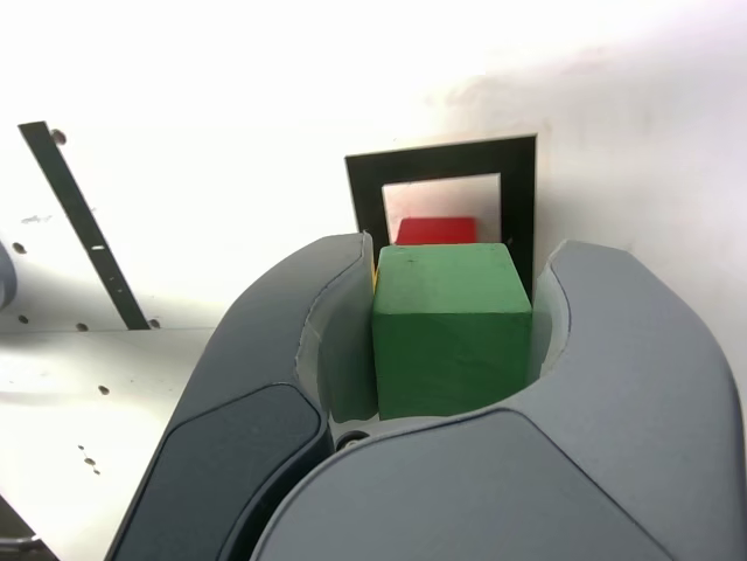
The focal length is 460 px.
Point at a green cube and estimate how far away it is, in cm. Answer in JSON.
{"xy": [439, 344], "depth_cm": 10.9}
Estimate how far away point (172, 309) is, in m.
0.319
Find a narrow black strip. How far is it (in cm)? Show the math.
Pixel: (50, 160)
Edges: (31, 123), (137, 328)
Span in the image = sqrt((137 - 31)^2 + (328 - 123)^2) = 231 px
Actual span: about 14.8 cm
Distance from the camera = focal length * actual span / span in the image = 460 * 14.8 / 231 = 29.5 cm
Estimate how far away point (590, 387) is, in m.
0.064
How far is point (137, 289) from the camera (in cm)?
31.5
